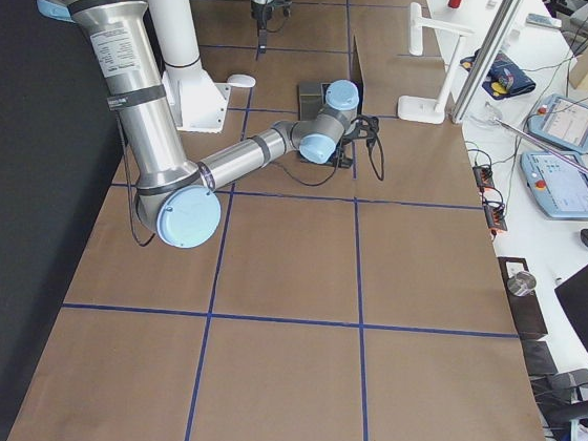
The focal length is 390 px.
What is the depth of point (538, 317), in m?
1.06
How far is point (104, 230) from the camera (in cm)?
117.2
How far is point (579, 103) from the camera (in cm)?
166.3
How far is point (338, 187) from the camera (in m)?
1.27
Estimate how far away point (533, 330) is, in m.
1.04
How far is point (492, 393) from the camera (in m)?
0.92
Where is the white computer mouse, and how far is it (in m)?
(238, 80), 1.553 m
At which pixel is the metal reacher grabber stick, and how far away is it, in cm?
(490, 114), 162.2 cm
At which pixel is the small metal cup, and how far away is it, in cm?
(522, 282), 108.6 cm
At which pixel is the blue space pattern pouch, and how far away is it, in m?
(504, 79), 1.720 m
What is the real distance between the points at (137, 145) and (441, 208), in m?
0.94
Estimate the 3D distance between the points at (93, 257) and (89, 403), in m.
0.39
